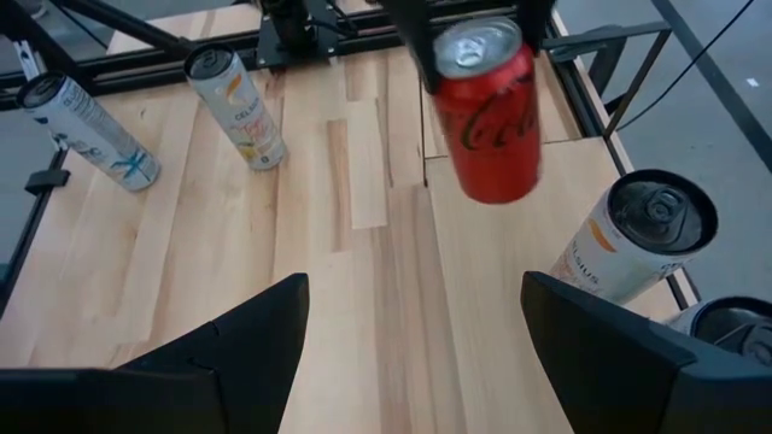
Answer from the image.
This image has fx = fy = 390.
1. Suppose the white can seen at (218, 77) and the red cola can seen at (486, 107) were aligned directly in front of the lens, one behind the other. Which would hide the other, the white can seen at (218, 77) or the red cola can seen at (486, 107)?
The red cola can
2. To slide the red cola can seen at (486, 107) until it touches the white can seen at (218, 77), which way, left or right, must the red cola can seen at (486, 107) be pushed as seen in the image?
Left
3. To pass between the red cola can seen at (486, 107) and the white can seen at (218, 77) without going around either, which side of the white can seen at (218, 77) should the fingers skim past, right or left?
Right
4. Suppose the lens is sharp at the distance of the red cola can seen at (486, 107). Is the white can seen at (218, 77) blurry from being behind the focus or in front of the focus?
Behind the focus
